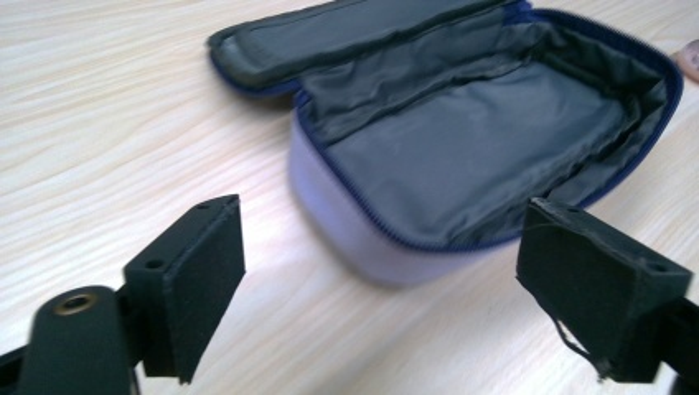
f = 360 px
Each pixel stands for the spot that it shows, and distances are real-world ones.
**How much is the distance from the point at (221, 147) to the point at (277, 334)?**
11.3 cm.

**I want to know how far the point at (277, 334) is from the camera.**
15.4 cm.

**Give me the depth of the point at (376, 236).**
13.6 cm.

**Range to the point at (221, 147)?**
20.8 cm.

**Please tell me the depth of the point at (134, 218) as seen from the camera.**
17.8 cm.

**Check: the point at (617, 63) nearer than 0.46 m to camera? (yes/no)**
Yes.

